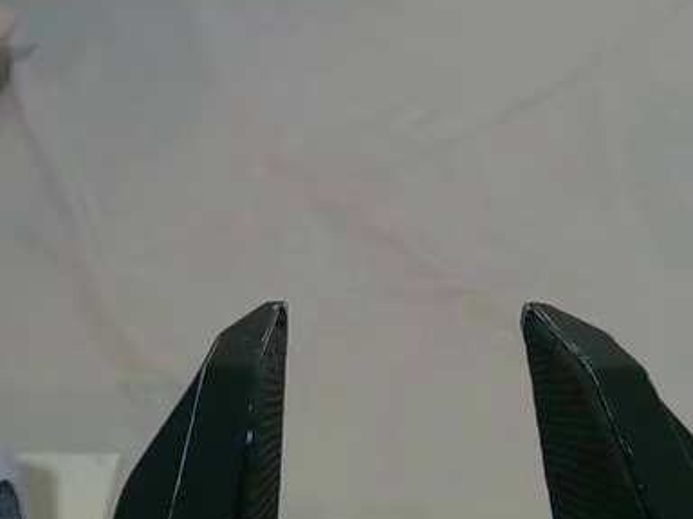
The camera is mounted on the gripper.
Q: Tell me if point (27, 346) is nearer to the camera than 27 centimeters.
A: No
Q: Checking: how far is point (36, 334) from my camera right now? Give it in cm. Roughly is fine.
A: 51 centimeters
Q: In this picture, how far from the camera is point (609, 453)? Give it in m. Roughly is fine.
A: 0.08 meters
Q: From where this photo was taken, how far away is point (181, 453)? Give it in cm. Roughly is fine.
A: 8 centimeters
